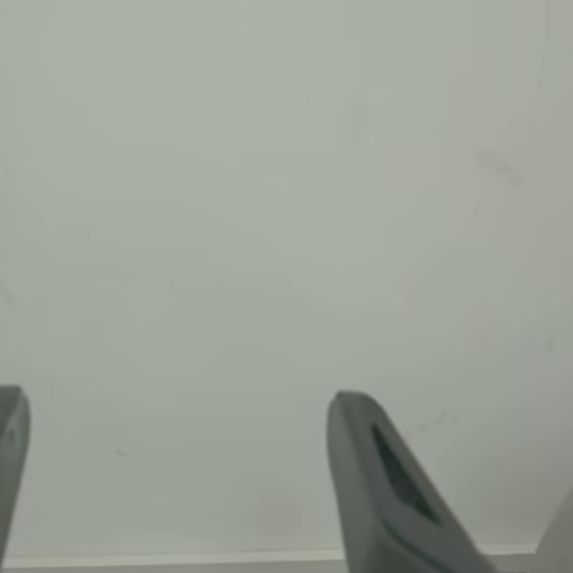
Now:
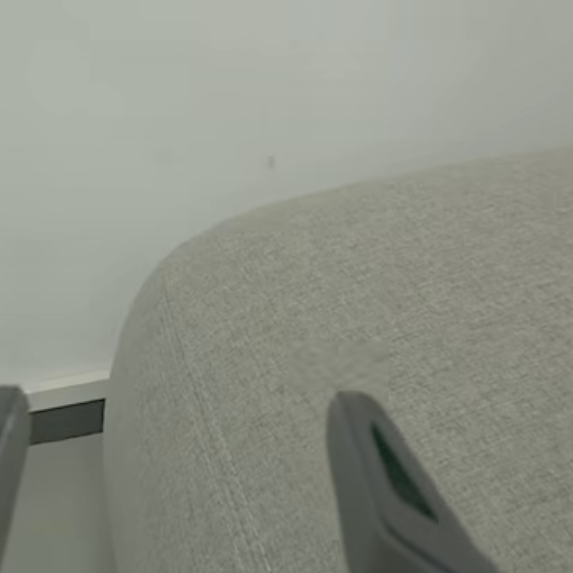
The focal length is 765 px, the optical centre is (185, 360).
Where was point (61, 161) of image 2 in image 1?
[458, 351]
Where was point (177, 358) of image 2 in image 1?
out of view
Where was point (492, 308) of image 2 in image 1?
out of view
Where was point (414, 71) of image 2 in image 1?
out of view
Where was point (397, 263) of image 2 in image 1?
out of view
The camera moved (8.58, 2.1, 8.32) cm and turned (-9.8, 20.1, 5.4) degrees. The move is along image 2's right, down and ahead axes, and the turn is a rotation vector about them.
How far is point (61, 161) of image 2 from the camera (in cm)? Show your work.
Same point in image 1: (458, 351)
Lens distortion: small
With the camera's turn undone = (458, 351) rotated by (9.8, -20.1, -5.4) degrees = (173, 209)
Parallax in x = 173 − 61 = 112 px
Pixels from centre = 173 − 185 = -12 px
Depth = (focal length × move right − pixels from centre × move ahead) / parallax = (765 × 8.58 − (-12) × 8.32) / 112 = (6563.7 − (-99.84)) / 112 = 6663.54 / 112 = 59.5 cm
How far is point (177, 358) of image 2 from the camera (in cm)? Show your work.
Same point in image 1: out of view, so can't triangulate
Depth ≈ 31.7 cm
